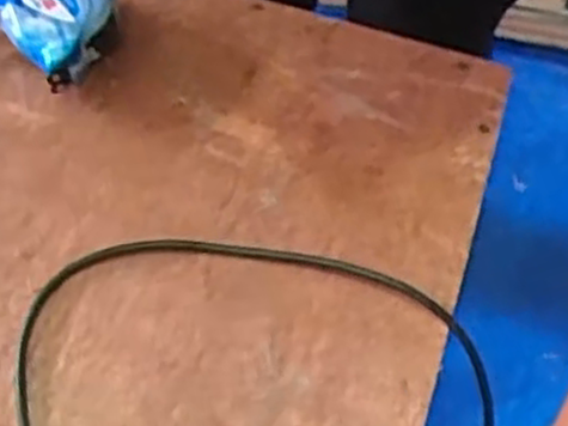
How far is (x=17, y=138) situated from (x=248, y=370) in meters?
0.23

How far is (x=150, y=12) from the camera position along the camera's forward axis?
2.233ft

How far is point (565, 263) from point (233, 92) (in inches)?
35.25

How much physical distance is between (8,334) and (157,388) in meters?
0.10

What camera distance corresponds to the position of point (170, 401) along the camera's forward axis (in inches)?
21.80

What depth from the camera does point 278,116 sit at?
652 mm

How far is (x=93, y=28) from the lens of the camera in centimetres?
63.0

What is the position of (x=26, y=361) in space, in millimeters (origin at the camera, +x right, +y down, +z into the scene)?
(-159, 92, 568)

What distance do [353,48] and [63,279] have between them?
0.26 meters

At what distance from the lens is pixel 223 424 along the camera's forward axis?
0.55 meters

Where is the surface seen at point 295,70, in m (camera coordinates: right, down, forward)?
(0.008, -0.102, 0.671)

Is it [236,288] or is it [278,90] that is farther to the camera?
[278,90]

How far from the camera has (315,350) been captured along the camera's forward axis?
1.891ft

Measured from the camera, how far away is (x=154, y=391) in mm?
555

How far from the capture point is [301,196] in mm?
626

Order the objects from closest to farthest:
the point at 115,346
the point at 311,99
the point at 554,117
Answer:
the point at 115,346, the point at 311,99, the point at 554,117

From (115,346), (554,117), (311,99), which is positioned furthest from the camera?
(554,117)

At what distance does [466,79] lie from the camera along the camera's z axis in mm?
670

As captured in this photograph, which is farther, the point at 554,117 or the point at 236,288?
the point at 554,117

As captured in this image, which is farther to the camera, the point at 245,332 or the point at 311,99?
the point at 311,99

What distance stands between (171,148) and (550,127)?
104.4 centimetres

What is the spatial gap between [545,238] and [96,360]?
3.369ft

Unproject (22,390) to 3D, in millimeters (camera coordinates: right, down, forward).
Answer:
(-159, 108, 560)
